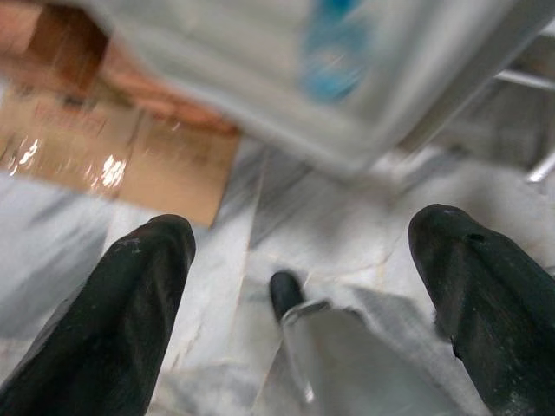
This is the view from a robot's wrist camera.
<question>Work out how far the spot at pixel <247, 315> is from the camera's viewpoint.</question>
<answer>About 69.4 cm.</answer>
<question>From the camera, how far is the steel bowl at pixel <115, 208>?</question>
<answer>I don't see the steel bowl anywhere in the frame.</answer>
<question>Is the spot at pixel <315, 237> more than 200 cm from where the picture was taken?</question>
<answer>No.</answer>
